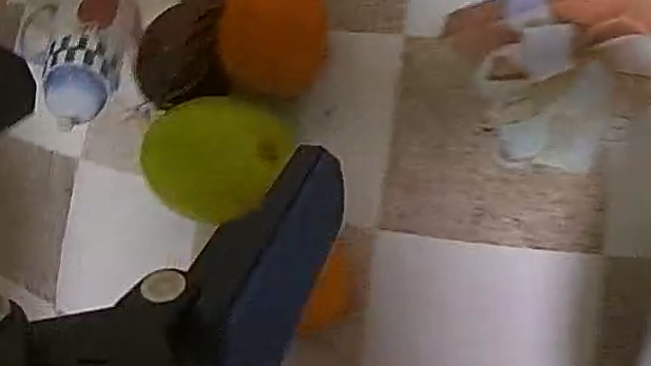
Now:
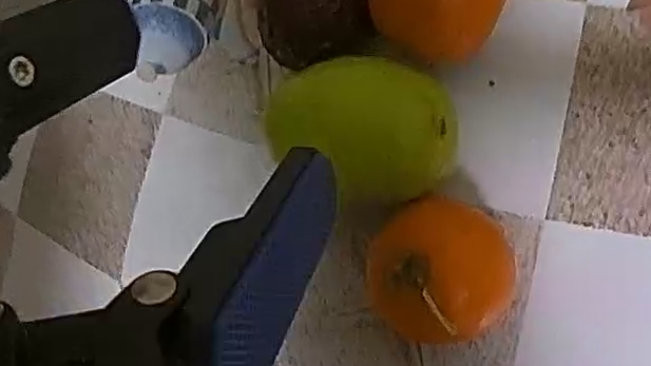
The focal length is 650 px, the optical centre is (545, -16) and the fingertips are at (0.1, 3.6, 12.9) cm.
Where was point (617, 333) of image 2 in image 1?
[446, 329]
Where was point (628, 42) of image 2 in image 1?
[440, 67]
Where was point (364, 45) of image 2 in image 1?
[218, 87]
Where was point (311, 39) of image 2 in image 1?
[173, 85]
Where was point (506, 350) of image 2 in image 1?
[355, 346]
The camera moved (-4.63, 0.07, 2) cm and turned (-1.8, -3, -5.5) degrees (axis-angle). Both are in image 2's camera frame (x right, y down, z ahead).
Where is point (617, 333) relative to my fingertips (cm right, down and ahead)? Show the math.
In image 1: (446, 329)
Lens distortion: too large to triangulate
Depth ≈ 14.6 cm
Right of the camera ≈ 1.8 cm
Down from the camera ≈ 8.8 cm
From the fingertips = (right, down, depth) - fingertips = (1.8, 8.8, 14.6) - (0.1, 3.6, 12.9) = (1.7, 5.2, 1.7) cm
Between the fingers? no
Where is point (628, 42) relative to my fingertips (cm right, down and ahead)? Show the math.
In image 1: (440, 67)
Lens distortion: small
Without the rotation = (440, 67) rotated by (1.8, 3, 5.5) degrees = (468, 37)
Disparity in x = 468 - 628 = -160 px
Pixels from centre = 468 - 545 = -77 px
Depth = (focal length × move right - pixels from centre × move ahead) / disparity = (650 × (-4.63) - (-77) × 2) / (-160) = (-3009.5 - (-154)) / (-160) = -2855.5 / (-160) = 17.8 cm
Right of the camera = (x - centre x) × depth / focal length = (628 - 545) × 17.8 / 650 = 2.3 cm
Down from the camera = (y - centre y) × depth / focal length = (42 - (-16)) × 17.8 / 650 = 1.6 cm
From the fingertips = (right, down, depth) - fingertips = (2.3, 1.6, 17.8) - (0.1, 3.6, 12.9) = (2.2, -2.0, 4.9) cm
Between the fingers? no
